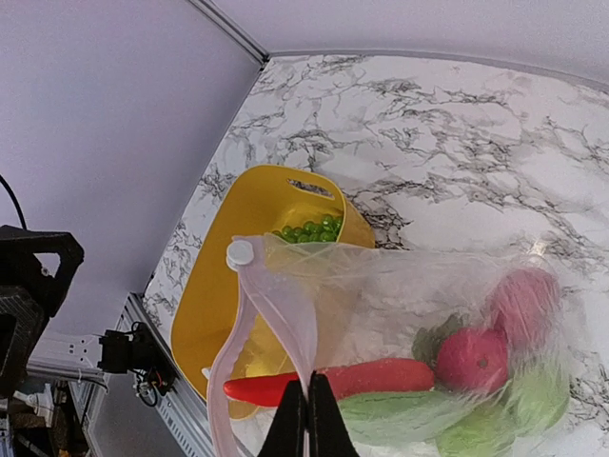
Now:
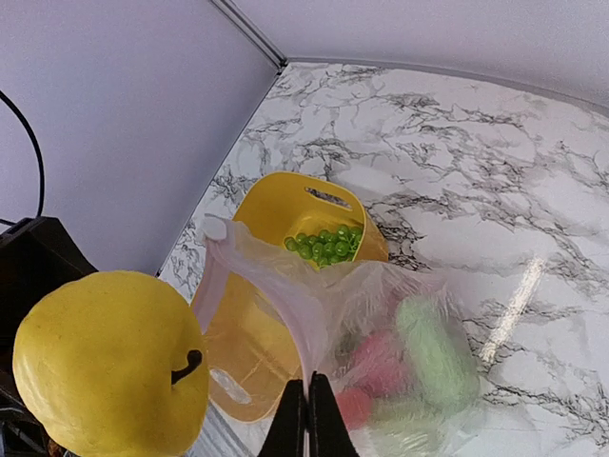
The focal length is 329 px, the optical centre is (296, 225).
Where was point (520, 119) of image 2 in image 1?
[504, 97]
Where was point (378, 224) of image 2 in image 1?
[363, 212]
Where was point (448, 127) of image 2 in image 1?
[431, 109]
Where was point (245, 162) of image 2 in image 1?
[231, 159]
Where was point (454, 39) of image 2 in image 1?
[432, 21]
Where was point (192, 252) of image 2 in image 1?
[184, 253]
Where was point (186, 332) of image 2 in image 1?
moved
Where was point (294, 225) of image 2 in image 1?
[280, 218]
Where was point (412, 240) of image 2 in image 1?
[399, 226]
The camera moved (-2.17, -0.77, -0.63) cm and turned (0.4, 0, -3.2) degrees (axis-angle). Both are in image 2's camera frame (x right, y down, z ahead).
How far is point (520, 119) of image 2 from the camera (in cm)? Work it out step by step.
Same point in image 1: (504, 97)
Lens distortion: too large to triangulate
Estimated depth ≈ 38.0 cm
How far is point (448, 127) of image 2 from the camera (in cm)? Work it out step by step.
Same point in image 1: (431, 109)
Lens distortion: too large to triangulate
Estimated depth ≈ 44.8 cm
